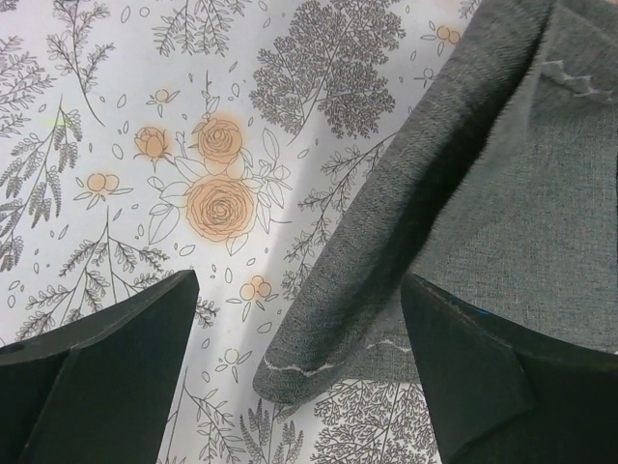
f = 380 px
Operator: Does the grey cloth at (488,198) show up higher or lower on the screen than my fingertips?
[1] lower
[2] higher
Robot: [2]
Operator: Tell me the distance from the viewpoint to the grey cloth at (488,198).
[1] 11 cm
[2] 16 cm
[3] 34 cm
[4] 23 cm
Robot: [4]
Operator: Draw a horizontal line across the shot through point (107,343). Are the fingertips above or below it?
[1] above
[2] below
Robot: [1]
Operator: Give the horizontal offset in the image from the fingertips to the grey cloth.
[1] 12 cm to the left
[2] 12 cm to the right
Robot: [2]
